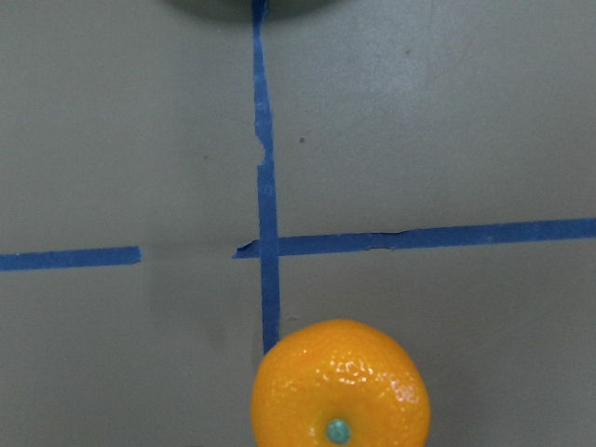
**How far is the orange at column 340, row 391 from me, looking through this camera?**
approximately 16.4 cm

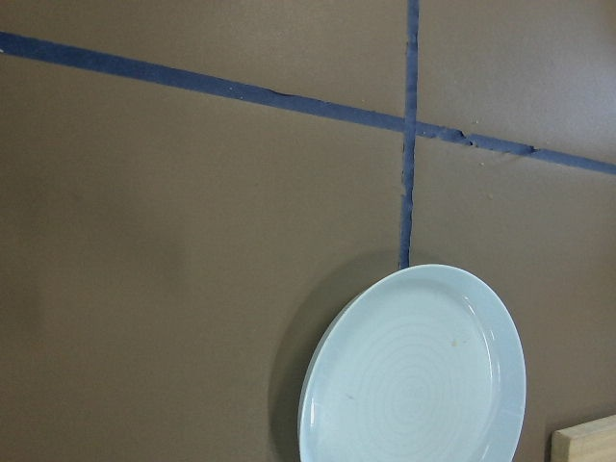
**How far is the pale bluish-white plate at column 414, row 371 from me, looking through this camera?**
approximately 30.4 cm

